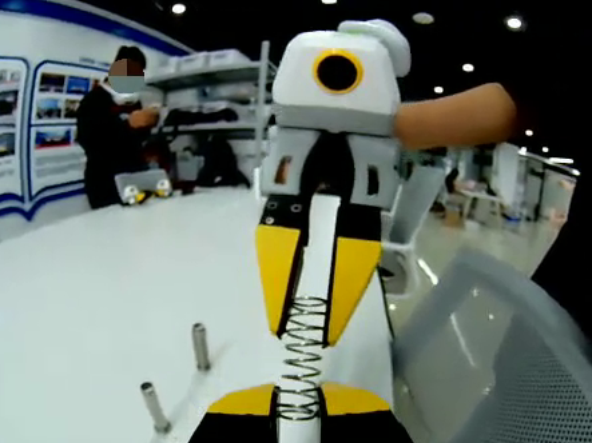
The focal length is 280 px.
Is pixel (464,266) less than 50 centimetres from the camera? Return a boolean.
True
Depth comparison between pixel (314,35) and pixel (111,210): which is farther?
pixel (111,210)
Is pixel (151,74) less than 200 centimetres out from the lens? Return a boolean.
False
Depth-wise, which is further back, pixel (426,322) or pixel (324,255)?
pixel (324,255)
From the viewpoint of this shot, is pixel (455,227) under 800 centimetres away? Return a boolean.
True
